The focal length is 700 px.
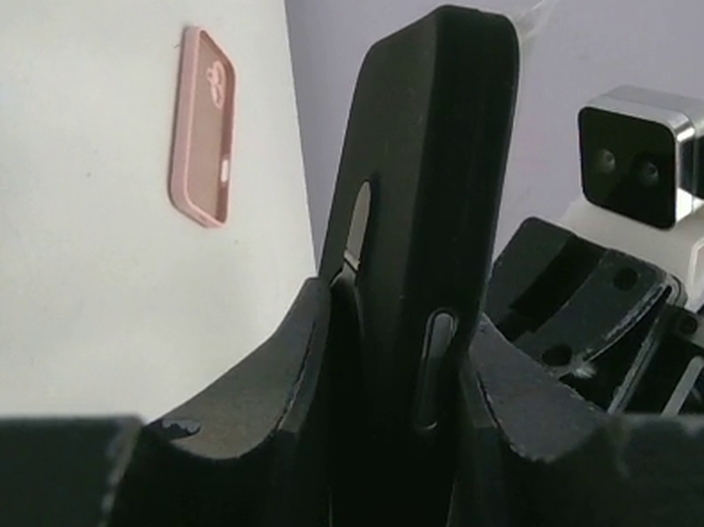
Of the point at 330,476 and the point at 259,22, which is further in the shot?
the point at 259,22

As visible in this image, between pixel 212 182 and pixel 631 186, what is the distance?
383 millimetres

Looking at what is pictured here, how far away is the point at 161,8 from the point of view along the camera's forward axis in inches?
19.73

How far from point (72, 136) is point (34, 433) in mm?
396

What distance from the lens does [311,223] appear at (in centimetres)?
84.8

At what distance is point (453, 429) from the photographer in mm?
103

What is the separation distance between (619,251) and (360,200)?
0.410ft

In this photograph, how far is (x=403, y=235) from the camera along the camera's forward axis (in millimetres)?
102

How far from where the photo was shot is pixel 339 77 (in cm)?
82.8

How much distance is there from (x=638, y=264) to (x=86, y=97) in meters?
0.33

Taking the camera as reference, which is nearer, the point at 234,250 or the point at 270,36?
the point at 234,250

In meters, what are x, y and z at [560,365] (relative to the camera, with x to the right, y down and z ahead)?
(0.062, 0.030, 0.207)

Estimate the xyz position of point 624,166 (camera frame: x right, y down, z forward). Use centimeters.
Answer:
(9.8, -3.5, 24.2)

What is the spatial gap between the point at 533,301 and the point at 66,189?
27.5cm

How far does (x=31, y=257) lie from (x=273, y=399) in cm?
31.5

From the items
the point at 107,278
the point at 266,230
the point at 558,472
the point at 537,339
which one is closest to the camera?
the point at 558,472

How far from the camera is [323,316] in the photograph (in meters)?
0.12

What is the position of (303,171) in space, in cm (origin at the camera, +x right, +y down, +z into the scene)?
(-5.5, -10.6, 80.8)

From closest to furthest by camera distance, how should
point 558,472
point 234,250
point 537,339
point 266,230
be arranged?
1. point 558,472
2. point 537,339
3. point 234,250
4. point 266,230

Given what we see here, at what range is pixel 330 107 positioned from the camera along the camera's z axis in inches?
32.99

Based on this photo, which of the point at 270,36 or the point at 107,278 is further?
the point at 270,36

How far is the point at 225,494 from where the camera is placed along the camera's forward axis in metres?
0.05

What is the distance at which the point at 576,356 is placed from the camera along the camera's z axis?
0.668ft
